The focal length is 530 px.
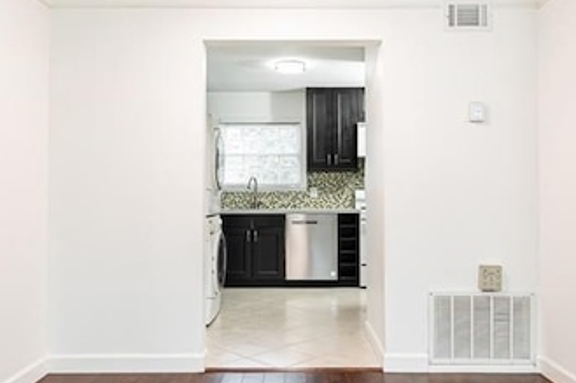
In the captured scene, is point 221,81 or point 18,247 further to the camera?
point 221,81

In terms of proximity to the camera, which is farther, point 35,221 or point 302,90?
point 302,90

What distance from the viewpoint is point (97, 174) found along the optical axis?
3.33m

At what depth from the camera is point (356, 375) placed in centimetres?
327

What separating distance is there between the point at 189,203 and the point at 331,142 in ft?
11.6

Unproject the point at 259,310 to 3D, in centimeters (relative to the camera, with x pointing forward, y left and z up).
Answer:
(521, 27, -117)

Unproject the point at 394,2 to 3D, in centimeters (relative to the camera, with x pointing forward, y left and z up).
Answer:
(331, -67, 118)

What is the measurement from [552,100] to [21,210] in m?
3.15

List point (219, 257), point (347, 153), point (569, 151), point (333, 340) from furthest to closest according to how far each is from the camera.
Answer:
point (347, 153) → point (219, 257) → point (333, 340) → point (569, 151)

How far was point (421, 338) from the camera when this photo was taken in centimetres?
331

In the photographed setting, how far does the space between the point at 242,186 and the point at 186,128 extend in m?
3.59

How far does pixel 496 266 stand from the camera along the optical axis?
129 inches

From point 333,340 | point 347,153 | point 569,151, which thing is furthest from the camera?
point 347,153

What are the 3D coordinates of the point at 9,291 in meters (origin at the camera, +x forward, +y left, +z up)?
(2.89, 1.52, -0.54)

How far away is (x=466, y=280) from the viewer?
3.31 m

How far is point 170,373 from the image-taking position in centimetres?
330

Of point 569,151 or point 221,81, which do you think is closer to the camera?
point 569,151

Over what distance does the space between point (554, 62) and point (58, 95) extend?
9.92ft

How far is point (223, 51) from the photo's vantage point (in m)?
4.79

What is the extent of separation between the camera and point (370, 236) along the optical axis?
410cm

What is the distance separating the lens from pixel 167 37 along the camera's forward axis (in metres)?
3.34

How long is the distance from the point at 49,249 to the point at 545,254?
3066 mm

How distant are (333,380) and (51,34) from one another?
2760 mm
